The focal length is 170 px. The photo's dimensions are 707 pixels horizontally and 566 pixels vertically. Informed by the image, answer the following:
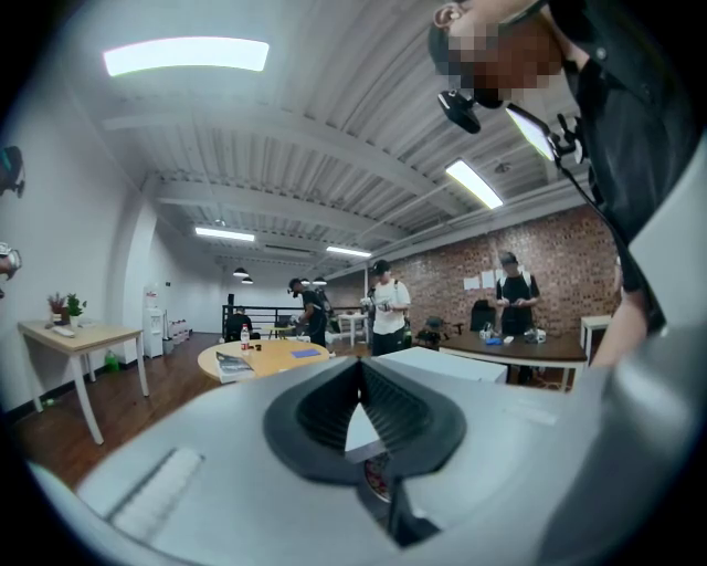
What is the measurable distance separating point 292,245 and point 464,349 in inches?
174.22

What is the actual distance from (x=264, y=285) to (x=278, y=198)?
305.8 centimetres

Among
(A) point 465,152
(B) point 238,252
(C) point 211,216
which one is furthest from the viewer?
(B) point 238,252

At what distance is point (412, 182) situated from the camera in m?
1.971

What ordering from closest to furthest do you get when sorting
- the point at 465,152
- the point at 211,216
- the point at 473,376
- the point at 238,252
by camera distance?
the point at 473,376 < the point at 465,152 < the point at 211,216 < the point at 238,252

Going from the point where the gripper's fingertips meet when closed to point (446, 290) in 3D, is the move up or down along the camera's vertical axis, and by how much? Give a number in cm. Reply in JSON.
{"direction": "down", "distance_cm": 22.4}

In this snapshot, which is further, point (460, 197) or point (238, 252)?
point (238, 252)

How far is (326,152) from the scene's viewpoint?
1.477m

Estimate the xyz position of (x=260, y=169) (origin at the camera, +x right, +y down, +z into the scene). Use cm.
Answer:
(-134.4, -153.0, 195.5)

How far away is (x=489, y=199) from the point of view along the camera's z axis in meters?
1.624

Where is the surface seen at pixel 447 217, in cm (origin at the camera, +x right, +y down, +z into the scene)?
(200.5, -128.3, 320.5)

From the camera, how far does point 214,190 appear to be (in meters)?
2.040

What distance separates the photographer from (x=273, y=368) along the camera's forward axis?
2.905ft

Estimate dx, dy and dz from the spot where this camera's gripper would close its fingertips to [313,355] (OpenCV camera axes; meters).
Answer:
(-0.329, 0.558, 1.098)

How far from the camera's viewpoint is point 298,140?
130.8 centimetres

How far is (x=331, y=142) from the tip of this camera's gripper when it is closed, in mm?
1925

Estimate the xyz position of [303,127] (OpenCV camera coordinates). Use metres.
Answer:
(-0.493, -1.439, 1.251)

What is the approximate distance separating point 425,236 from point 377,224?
1.337 m

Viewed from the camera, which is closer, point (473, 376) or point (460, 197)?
point (473, 376)

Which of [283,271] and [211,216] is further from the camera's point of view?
[283,271]

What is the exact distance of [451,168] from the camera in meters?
1.271

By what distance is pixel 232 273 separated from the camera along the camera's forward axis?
175.02 inches

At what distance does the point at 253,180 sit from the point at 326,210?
1.358 metres

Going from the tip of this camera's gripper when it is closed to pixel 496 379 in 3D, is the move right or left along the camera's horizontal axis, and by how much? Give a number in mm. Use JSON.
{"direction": "right", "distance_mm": 284}

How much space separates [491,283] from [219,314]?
22.324 ft

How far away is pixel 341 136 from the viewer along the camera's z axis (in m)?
1.464

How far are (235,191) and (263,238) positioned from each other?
197.5cm
